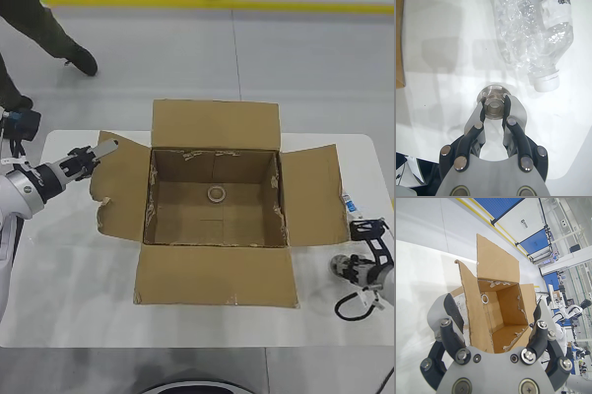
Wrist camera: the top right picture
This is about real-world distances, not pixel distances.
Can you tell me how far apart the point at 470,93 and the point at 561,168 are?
0.26 m

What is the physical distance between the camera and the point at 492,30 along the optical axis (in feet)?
0.43

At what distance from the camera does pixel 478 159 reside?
2.43 inches

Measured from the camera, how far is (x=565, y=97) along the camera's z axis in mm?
146

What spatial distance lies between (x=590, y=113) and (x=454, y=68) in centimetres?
25.4

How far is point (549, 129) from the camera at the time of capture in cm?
16.7

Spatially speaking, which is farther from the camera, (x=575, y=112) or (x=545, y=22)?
(x=575, y=112)

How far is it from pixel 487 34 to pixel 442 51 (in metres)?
0.08

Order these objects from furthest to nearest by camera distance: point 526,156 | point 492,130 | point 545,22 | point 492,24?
1. point 492,130
2. point 492,24
3. point 545,22
4. point 526,156

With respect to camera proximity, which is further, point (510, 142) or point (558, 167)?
point (558, 167)

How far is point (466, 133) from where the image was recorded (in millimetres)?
86

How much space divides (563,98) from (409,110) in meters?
0.30

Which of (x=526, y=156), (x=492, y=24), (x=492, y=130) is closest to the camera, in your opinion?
(x=526, y=156)

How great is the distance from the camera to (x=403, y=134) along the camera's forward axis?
21.5cm

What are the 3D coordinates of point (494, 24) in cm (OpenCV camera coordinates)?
(0.0, -10.7, 12.8)

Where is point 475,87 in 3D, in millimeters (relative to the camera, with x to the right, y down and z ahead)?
(-33, -16, 160)

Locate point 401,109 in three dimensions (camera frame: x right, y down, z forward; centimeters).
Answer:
(-20.1, 2.5, 19.5)

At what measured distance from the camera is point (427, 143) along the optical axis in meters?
0.21

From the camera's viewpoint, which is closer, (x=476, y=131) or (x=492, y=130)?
(x=476, y=131)

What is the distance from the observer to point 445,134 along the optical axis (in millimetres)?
198

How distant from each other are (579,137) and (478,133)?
206mm

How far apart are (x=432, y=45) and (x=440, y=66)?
0.04m

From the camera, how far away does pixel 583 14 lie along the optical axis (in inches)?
4.29
